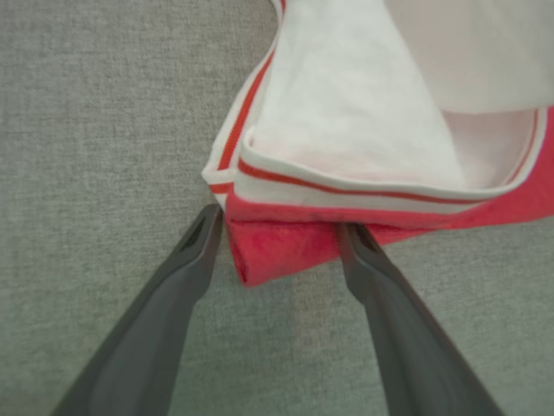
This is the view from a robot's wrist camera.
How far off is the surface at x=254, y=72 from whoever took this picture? 10.7 centimetres
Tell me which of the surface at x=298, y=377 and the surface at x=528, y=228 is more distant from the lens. the surface at x=528, y=228
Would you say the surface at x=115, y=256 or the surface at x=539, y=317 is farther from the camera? the surface at x=539, y=317
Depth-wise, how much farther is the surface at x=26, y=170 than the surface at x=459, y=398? 3.5 centimetres
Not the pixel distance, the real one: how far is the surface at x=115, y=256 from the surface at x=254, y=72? 8.3 centimetres
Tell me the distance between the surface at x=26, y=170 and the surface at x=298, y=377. 11.5 centimetres
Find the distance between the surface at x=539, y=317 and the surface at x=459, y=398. 11.9 centimetres
